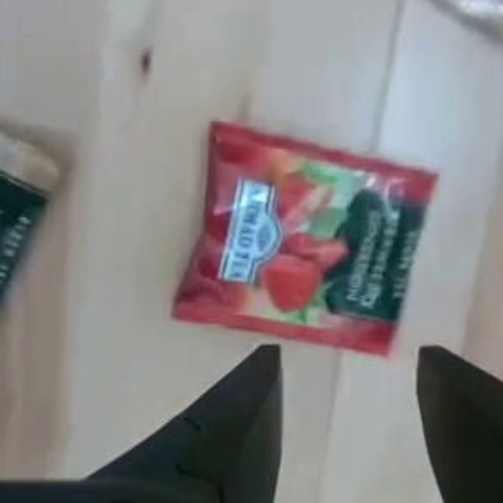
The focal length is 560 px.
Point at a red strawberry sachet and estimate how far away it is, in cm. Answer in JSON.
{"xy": [298, 272], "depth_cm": 18.4}
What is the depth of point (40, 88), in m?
0.168
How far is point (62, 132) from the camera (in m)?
0.171
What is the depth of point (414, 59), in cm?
18.1
